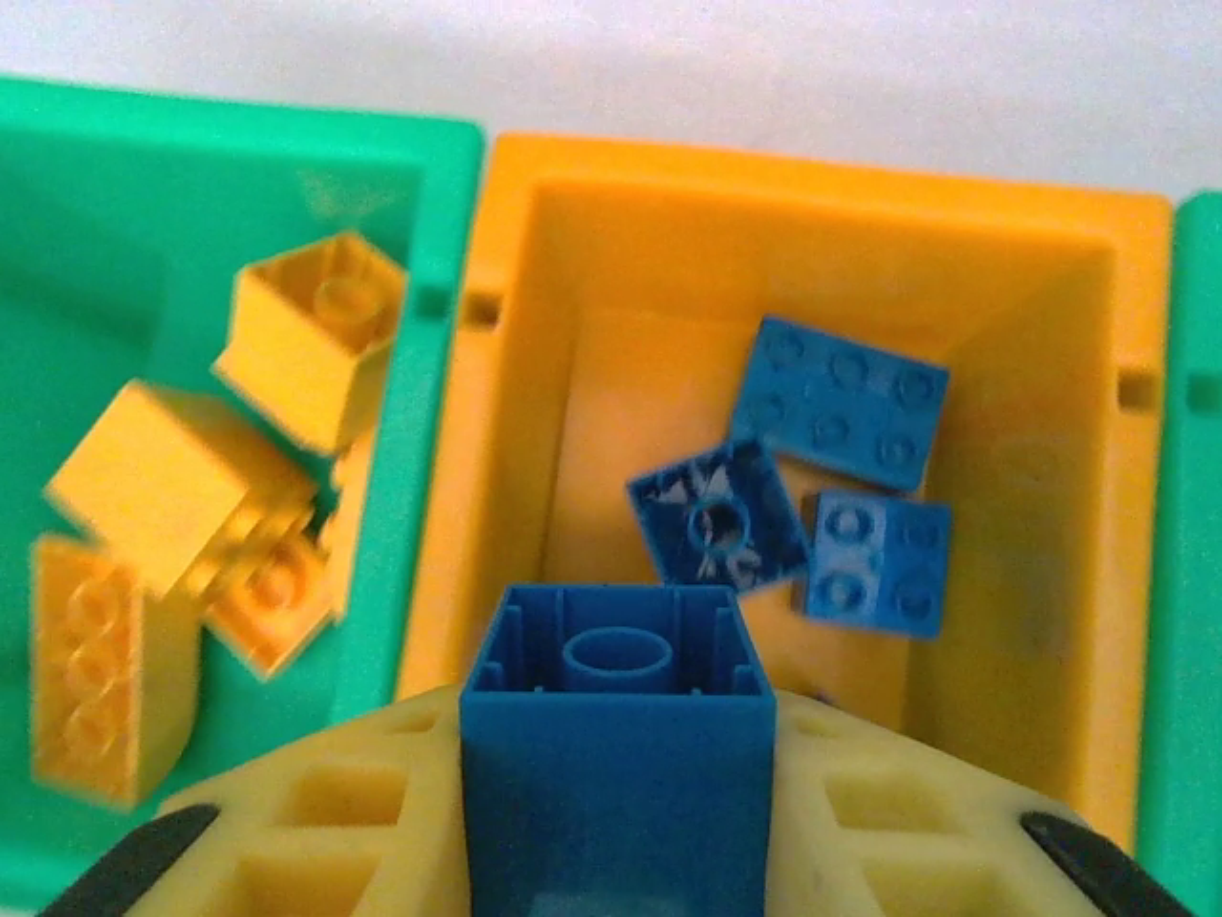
the blue brick at pixel (833, 402) distance from viewpoint: 18.0 cm
est. length of the blue brick at pixel (833, 402): 4.7 cm
estimated width of the blue brick at pixel (833, 402): 3.0 cm
the blue brick at pixel (833, 402) to the orange bin at pixel (631, 262) straight line: 5.9 cm
